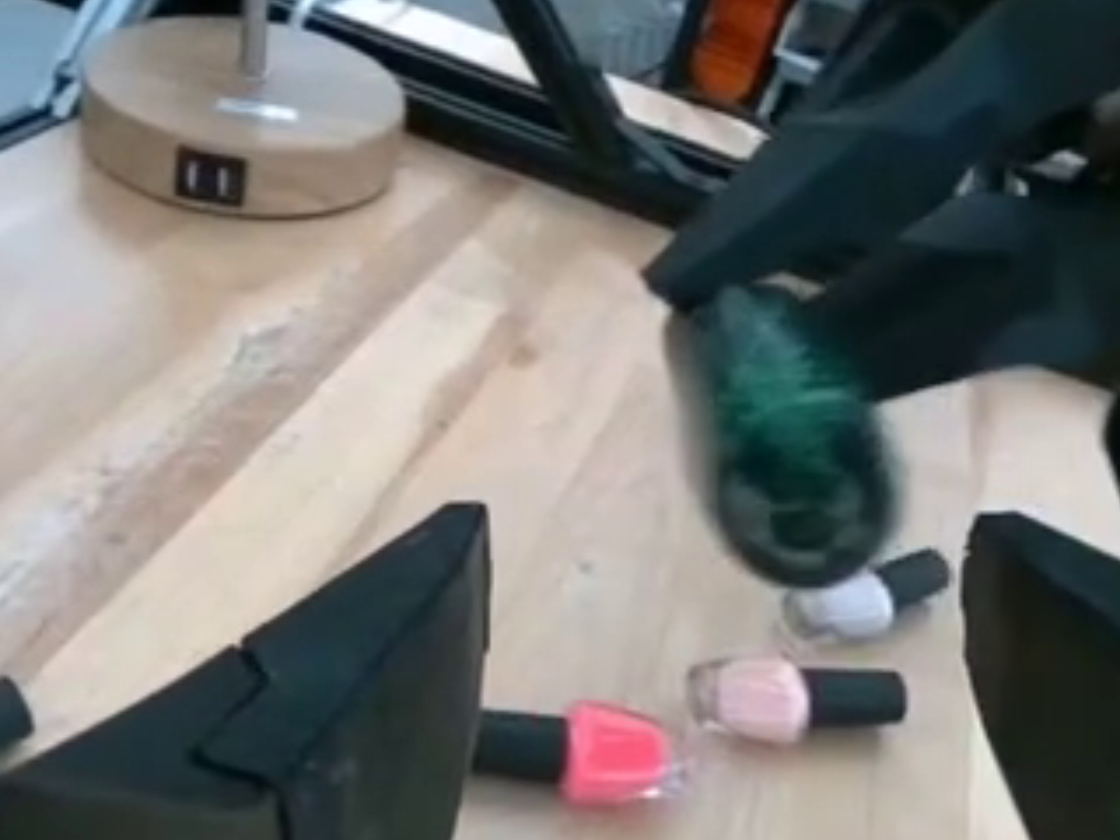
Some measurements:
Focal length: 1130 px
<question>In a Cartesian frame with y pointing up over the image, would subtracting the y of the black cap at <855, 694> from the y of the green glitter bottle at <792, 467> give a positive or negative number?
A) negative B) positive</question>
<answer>B</answer>
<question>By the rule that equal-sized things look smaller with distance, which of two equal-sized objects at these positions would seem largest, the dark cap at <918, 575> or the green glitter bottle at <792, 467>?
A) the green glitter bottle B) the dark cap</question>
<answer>A</answer>
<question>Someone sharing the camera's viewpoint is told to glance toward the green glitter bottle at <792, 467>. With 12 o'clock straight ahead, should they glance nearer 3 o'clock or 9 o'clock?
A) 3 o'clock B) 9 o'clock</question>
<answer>A</answer>
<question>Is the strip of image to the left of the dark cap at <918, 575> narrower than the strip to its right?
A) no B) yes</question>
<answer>A</answer>
